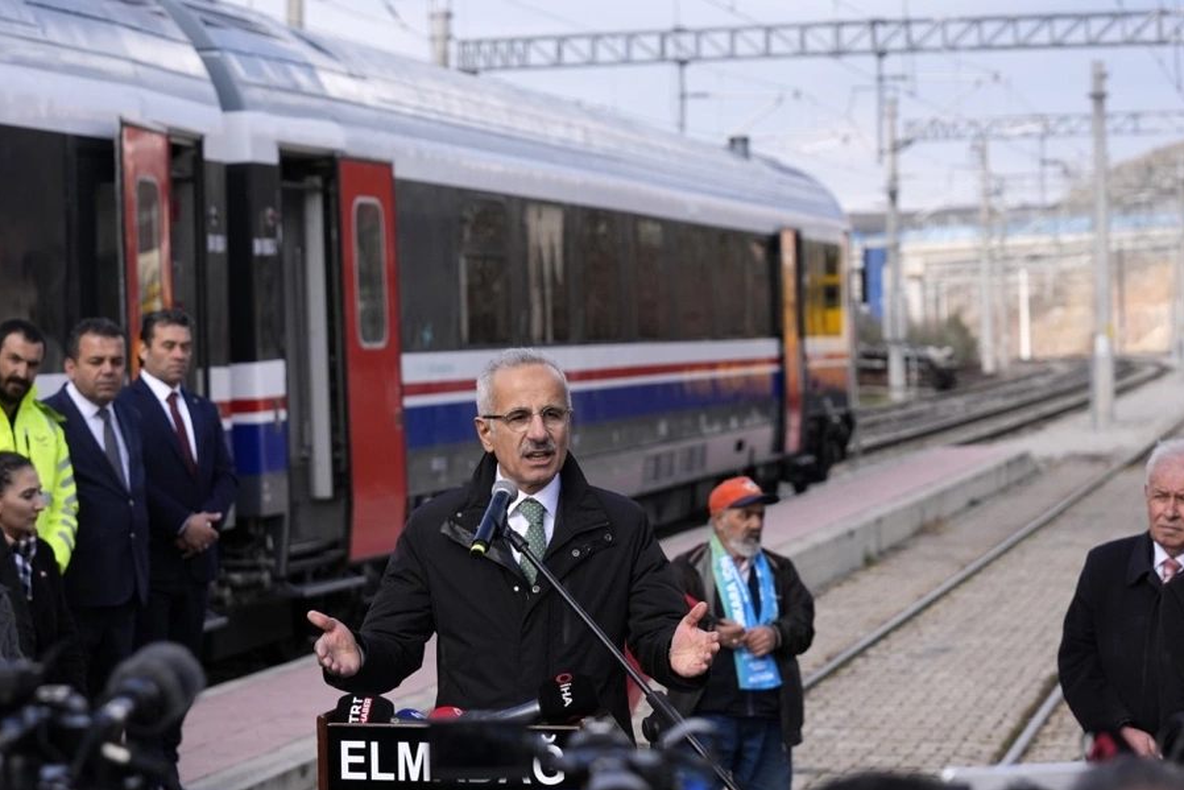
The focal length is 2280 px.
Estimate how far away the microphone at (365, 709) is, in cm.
497.3
